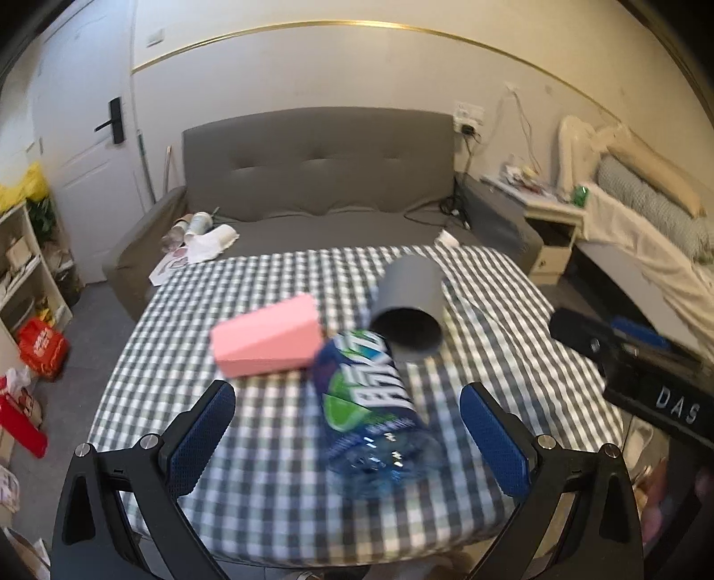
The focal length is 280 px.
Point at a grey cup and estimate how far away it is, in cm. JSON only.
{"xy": [417, 335], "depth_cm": 27.2}
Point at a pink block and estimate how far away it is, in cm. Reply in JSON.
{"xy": [276, 337], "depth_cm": 21.8}
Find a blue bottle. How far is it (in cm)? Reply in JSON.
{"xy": [380, 445], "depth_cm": 13.2}
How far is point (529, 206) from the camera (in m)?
0.890
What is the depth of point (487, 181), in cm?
111.9
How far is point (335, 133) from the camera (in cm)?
92.2
